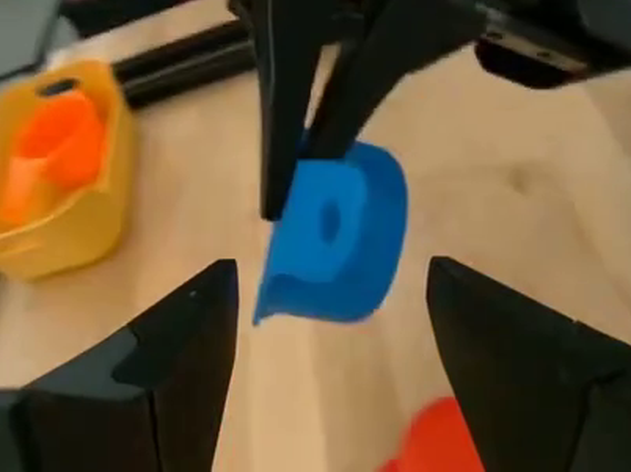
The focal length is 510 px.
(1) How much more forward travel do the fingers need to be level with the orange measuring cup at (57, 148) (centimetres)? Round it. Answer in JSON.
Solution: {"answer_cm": 37}
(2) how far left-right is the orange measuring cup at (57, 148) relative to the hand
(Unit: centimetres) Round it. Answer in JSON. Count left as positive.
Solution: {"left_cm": 23}
